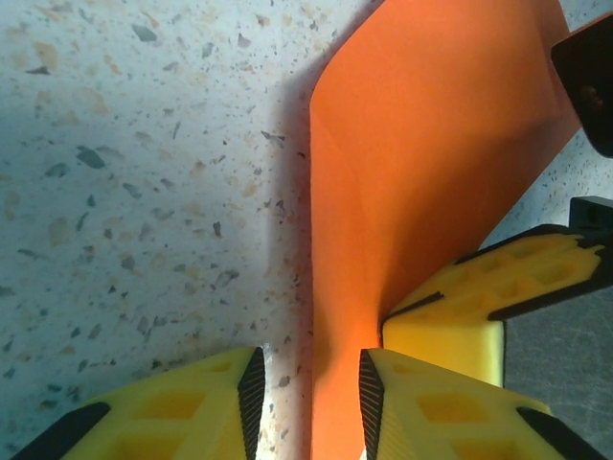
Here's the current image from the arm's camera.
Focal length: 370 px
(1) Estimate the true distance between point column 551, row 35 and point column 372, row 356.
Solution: 15.5 cm
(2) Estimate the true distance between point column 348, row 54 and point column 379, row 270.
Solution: 6.5 cm
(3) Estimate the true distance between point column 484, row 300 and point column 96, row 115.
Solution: 10.5 cm
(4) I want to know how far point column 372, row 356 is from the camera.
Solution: 8.2 cm
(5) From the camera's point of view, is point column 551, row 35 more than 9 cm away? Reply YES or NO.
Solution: YES
